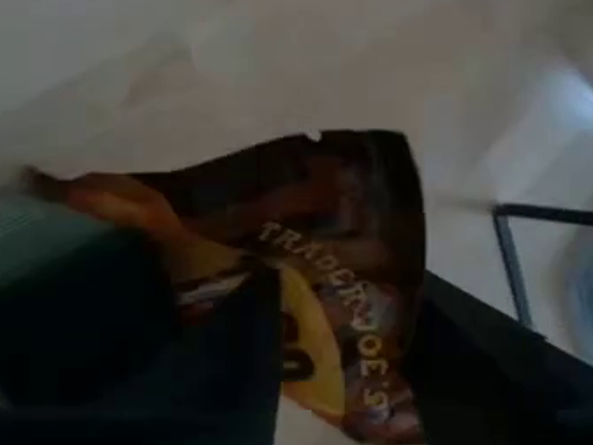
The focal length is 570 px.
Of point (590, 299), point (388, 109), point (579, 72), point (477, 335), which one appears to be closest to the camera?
point (477, 335)

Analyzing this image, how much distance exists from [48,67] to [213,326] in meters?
0.11

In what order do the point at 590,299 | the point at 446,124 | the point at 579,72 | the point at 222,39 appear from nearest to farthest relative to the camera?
1. the point at 222,39
2. the point at 446,124
3. the point at 579,72
4. the point at 590,299

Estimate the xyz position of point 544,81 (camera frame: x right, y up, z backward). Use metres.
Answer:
(0.152, 0.086, -0.346)

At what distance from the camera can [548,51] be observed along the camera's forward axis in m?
0.34

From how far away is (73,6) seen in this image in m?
0.16

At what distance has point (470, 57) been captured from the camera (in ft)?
0.95

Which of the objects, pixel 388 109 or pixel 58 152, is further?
pixel 388 109

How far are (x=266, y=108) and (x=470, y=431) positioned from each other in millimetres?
153

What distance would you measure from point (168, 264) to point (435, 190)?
0.21 m

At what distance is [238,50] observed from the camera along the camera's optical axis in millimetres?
197

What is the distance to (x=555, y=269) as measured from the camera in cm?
38.1

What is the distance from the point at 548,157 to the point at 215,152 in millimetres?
249

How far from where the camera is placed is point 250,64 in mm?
202

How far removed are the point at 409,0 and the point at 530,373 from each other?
0.733 feet

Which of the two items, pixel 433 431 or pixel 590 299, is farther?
pixel 590 299

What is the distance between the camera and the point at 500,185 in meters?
0.33

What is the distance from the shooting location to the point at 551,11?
34.3 centimetres

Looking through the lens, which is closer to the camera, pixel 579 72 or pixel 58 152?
pixel 58 152

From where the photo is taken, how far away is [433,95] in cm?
27.4

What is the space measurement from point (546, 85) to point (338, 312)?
311mm

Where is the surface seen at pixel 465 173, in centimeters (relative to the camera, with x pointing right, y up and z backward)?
(8.8, 2.6, -29.9)

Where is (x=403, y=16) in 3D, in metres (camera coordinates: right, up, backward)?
(0.048, 0.093, -0.253)
